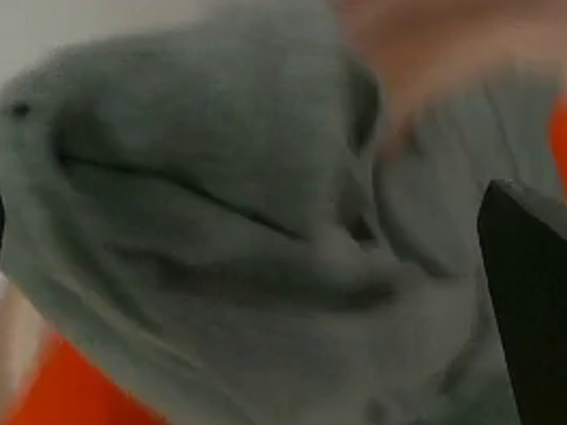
what is distance of the surface at 563,361 to the camera
Use inches. Just the number. -> 4.8
what is distance of the surface at 386,41 to the camera
Use inches. Just the number. -> 19.6
what is distance of the surface at 491,216 to the camera
Use inches. Just the number. -> 5.9
what is distance of the surface at 535,338 to the camera
Use inches. Just the number. -> 5.2
